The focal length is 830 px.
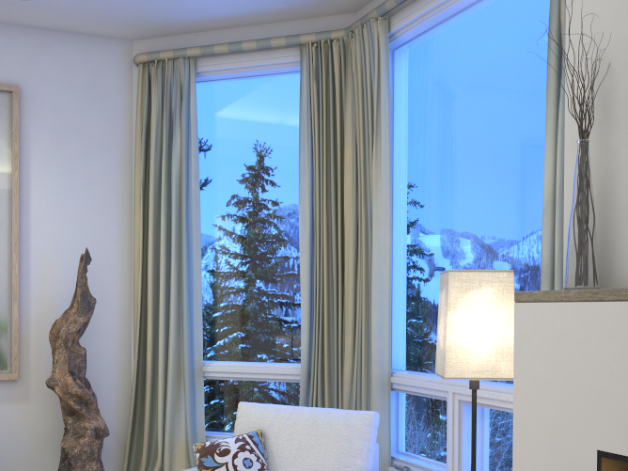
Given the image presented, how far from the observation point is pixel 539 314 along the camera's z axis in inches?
79.1

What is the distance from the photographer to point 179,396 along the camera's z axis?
13.6ft

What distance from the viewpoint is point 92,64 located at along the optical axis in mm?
4374

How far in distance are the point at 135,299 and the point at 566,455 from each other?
9.34 ft

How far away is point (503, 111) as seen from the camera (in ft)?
10.2

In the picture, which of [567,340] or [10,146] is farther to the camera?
[10,146]

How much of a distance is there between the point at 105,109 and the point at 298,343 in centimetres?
158

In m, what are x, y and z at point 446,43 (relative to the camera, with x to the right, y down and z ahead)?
(0.53, -0.77, 3.50)

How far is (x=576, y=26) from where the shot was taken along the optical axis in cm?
211

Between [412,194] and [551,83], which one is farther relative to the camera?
[412,194]

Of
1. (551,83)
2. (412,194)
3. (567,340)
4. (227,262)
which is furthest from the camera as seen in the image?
(227,262)

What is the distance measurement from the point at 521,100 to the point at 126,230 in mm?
2222

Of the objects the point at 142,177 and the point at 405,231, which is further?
the point at 142,177

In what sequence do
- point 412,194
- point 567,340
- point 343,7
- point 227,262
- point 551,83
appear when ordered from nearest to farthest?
1. point 567,340
2. point 551,83
3. point 412,194
4. point 343,7
5. point 227,262

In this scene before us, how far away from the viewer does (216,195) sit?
4.33m

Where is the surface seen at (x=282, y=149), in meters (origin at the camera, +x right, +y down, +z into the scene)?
(-0.16, -0.42, 4.23)

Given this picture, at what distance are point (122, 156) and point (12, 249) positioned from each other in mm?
749

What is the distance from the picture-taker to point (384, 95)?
3709 millimetres

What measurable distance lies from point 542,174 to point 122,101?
2.40m

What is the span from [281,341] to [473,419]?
178cm

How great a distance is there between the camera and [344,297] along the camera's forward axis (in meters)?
3.93

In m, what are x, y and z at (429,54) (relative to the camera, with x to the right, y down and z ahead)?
(0.48, -0.75, 3.61)

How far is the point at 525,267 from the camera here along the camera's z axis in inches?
116
